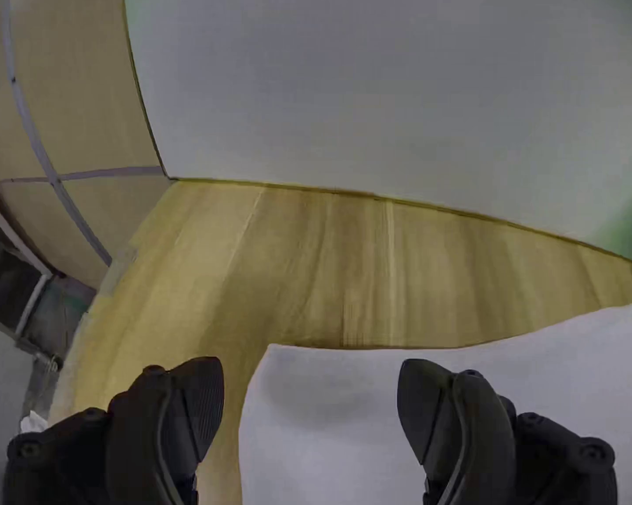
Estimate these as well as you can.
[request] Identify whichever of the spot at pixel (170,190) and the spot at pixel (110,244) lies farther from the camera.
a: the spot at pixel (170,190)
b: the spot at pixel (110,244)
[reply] b
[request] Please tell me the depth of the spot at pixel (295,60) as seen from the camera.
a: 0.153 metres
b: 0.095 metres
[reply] a
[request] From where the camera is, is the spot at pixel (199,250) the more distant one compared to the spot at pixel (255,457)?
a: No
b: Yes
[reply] b
